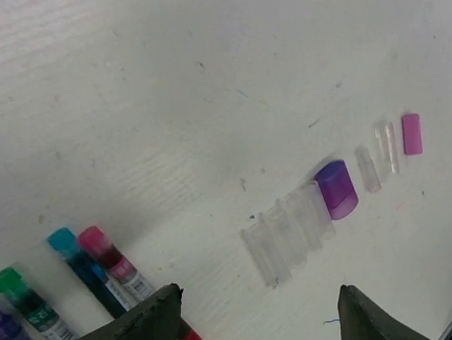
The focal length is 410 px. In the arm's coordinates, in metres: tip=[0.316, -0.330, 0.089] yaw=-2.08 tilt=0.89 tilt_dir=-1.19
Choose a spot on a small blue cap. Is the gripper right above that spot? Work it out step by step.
Small blue cap: pixel (63, 241)
Spot straight below the gripper: (174, 248)
Error right in the image: about -0.051 m
Error up in the image: about 0.012 m
Image right, in the arm's axes = (cos(yaw), sin(yaw)) = (cos(-2.08), sin(-2.08)) = (-0.487, -0.873)
Image up, in the arm's axes = (-sin(yaw), cos(yaw)) = (0.873, -0.487)
Move = error right * image right + error up * image up = -0.051 * (-0.487, -0.873) + 0.012 * (0.873, -0.487) = (0.035, 0.039) m
Target = tip + move = (0.316, -0.330) + (0.035, 0.039) = (0.351, -0.291) m
Distance to move = sqrt(0.035^2 + 0.039^2) = 0.052 m
Lined up (within 0.02 m)? 0.052 >= 0.02, so no
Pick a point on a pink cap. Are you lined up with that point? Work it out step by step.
Pink cap: pixel (411, 120)
Spot straight below the gripper: (174, 248)
Error right in the image: about 0.192 m
Error up in the image: about 0.071 m
Image right, in the arm's axes = (cos(yaw), sin(yaw)) = (cos(-2.08), sin(-2.08)) = (-0.487, -0.873)
Image up, in the arm's axes = (-sin(yaw), cos(yaw)) = (0.873, -0.487)
Move = error right * image right + error up * image up = 0.192 * (-0.487, -0.873) + 0.071 * (0.873, -0.487) = (-0.032, -0.202) m
Target = tip + move = (0.316, -0.330) + (-0.032, -0.202) = (0.284, -0.532) m
Distance to move = sqrt((-0.032)^2 + (-0.202)^2) = 0.205 m
Lined up (within 0.02 m)? 0.205 >= 0.02, so no
